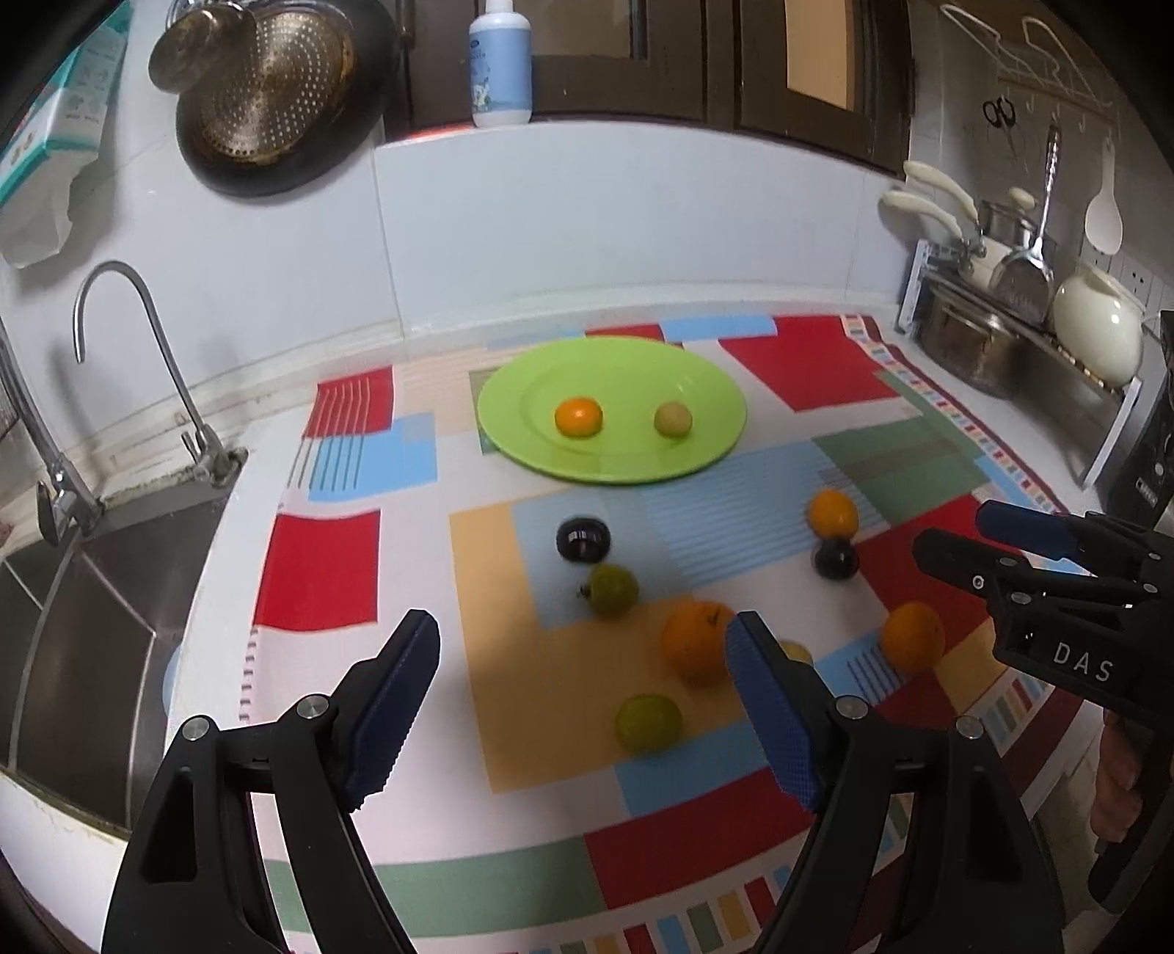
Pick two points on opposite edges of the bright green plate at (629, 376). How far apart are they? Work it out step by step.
Real span ~ 21.3 cm
Edge pixels: (478, 409), (745, 409)
Span in the image = 745 - 478 = 267 px
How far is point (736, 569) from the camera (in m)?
0.251
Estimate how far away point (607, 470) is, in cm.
29.5
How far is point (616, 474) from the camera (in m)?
0.290
